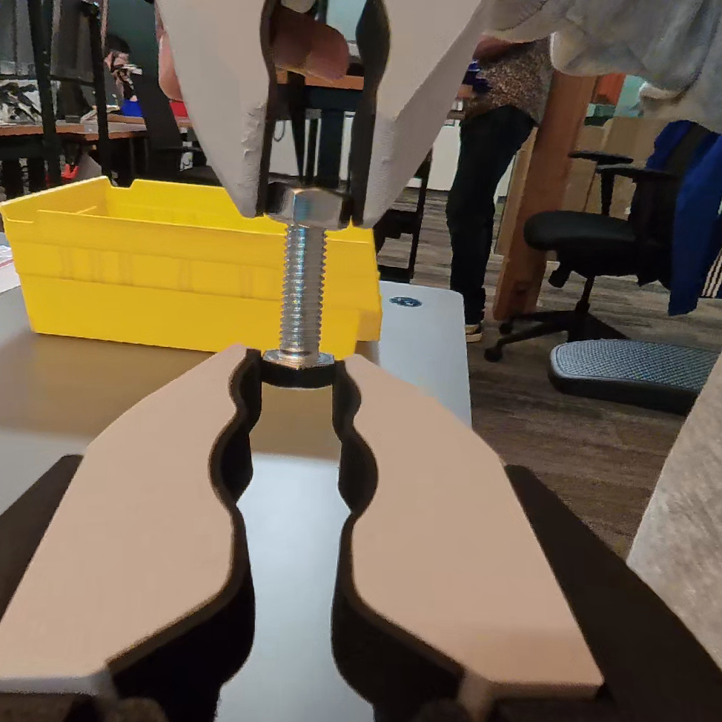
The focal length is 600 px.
How far away does point [514, 514] sit from the point where this was shot in inches?
3.4 inches
Depth of the bolt @ [302, 296] from the viewer in inches?
5.1 inches
Which sits in front relative to the camera, point [697, 188] or point [200, 348]?
point [200, 348]
Estimate how far from the lens point [533, 350] is. (Unit: inches)
108.5 inches
Work out how much farther point [636, 336] lies from the camera than point [302, 409] does. (Unit: inches)
104.7 inches
